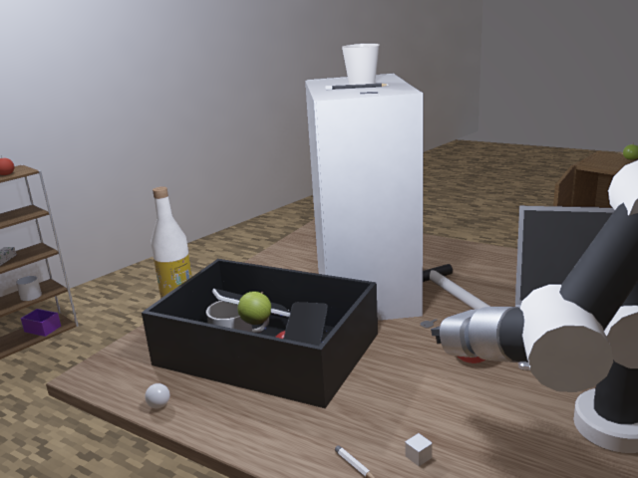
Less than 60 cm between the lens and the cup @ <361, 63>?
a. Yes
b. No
b. No
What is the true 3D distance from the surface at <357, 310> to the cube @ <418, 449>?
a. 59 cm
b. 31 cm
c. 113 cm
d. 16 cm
b. 31 cm
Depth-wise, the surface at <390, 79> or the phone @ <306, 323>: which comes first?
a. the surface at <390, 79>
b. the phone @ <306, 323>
b. the phone @ <306, 323>
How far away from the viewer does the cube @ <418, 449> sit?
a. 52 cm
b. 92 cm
b. 92 cm
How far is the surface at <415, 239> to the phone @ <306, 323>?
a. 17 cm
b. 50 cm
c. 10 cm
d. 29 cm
d. 29 cm
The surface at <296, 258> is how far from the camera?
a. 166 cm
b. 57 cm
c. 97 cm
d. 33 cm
a. 166 cm
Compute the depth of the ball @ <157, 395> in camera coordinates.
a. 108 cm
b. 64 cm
a. 108 cm
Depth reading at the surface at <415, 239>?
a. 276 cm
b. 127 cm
b. 127 cm
